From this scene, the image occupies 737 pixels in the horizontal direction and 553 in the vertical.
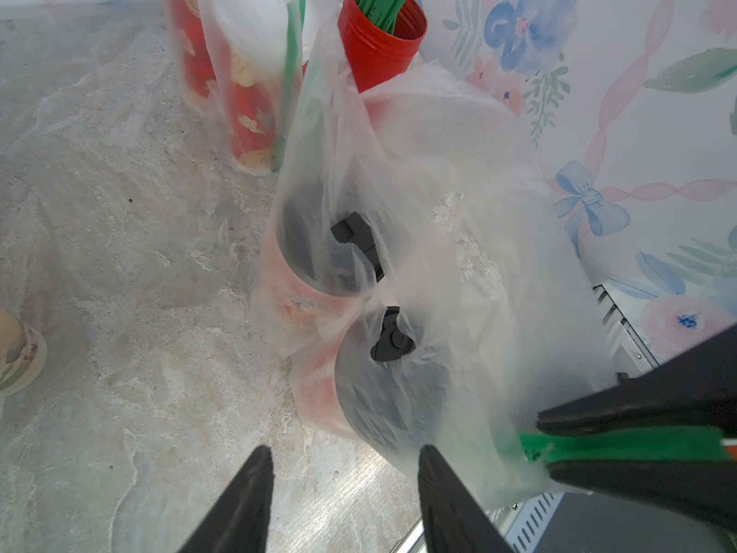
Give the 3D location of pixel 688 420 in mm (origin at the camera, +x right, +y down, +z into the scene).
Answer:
(89, 38, 92)

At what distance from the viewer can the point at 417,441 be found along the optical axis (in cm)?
14.2

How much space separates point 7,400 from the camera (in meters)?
0.237

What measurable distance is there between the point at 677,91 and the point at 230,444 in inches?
27.86

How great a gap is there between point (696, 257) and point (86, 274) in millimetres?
823

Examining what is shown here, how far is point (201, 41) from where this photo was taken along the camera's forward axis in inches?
12.21

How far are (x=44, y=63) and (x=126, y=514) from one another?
1.499 ft

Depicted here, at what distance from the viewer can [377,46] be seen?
0.369m

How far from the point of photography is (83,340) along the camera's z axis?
0.890ft

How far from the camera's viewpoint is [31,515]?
223mm

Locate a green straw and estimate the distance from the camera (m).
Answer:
(623,443), 0.102 m

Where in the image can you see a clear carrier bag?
[432, 143]

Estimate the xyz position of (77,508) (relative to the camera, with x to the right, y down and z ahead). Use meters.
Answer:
(-0.238, 0.177, 0.235)

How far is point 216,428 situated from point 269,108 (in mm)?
297

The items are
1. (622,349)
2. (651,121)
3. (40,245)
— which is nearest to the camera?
(40,245)

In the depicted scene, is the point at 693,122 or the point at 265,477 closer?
the point at 265,477

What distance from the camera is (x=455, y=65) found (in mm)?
669

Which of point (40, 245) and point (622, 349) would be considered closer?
point (40, 245)

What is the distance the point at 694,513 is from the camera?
3.26 inches
